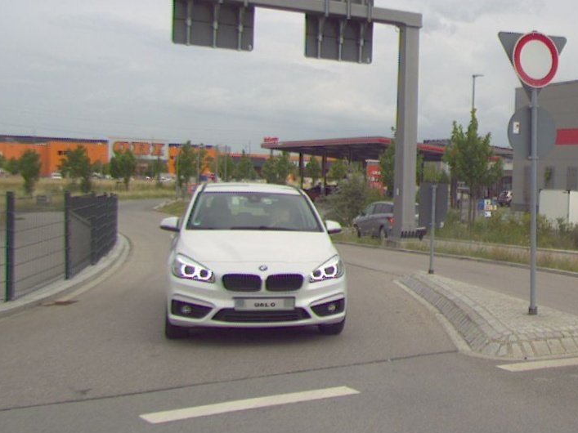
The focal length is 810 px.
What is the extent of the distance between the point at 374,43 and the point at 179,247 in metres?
19.8

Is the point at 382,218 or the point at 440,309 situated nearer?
the point at 440,309

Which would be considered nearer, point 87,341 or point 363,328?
point 87,341

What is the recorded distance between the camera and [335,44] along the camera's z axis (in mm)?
26307

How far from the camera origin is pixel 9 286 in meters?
12.5

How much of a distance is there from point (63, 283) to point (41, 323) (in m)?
3.06

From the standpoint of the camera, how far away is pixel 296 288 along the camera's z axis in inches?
313

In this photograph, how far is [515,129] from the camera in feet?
186

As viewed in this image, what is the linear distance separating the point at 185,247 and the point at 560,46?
449 cm

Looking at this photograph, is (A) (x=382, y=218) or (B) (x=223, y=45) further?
(A) (x=382, y=218)

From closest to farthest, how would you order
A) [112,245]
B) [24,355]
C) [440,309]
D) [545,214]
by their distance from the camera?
1. [24,355]
2. [440,309]
3. [112,245]
4. [545,214]

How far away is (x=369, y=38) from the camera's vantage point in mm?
26628

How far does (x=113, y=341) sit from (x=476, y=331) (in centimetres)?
346

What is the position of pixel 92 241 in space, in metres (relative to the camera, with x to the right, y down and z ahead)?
(-3.39, 0.43, 15.62)

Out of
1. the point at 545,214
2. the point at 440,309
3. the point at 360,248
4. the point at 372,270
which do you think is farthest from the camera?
the point at 545,214

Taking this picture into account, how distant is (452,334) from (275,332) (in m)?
1.79

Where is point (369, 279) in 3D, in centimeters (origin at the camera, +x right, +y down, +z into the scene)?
(139, 105, 1401)

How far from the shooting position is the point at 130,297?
36.7 ft

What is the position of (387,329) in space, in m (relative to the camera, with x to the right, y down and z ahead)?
(1.07, 1.16, 8.68)

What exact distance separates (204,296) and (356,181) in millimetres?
38003

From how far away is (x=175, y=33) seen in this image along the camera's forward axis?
81.9 ft

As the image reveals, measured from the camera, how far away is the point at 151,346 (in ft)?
25.7

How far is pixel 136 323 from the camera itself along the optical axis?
9199 millimetres
